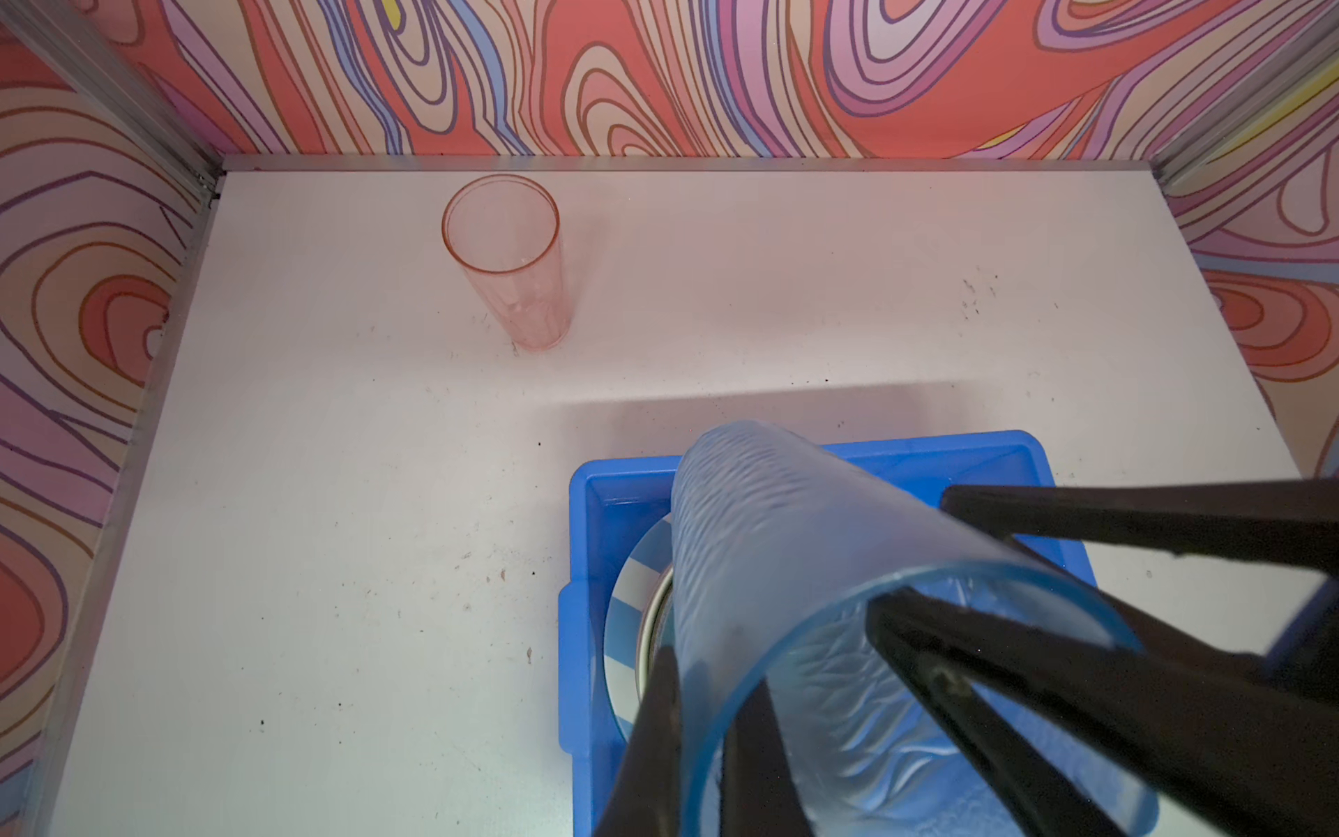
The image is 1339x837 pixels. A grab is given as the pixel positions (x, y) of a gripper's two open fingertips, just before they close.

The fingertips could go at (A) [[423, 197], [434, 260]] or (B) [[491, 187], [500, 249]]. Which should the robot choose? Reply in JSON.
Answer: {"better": "B", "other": "misses"}

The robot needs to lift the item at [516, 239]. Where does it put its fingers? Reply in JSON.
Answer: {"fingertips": [[455, 277], [571, 254]]}

